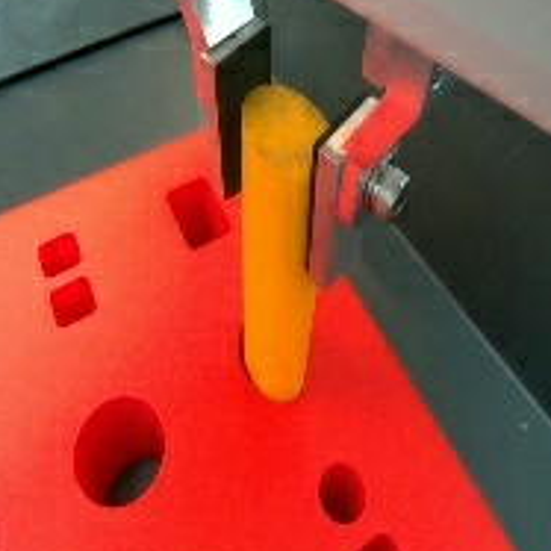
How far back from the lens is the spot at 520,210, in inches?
roughly 9.8 in
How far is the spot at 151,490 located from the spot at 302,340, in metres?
roughly 0.072 m
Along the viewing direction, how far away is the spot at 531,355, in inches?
roughly 10.1 in
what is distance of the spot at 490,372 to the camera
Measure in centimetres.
roughly 26.3 cm
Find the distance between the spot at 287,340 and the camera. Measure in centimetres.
roughly 16.6 cm
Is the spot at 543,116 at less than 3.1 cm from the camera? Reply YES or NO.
NO
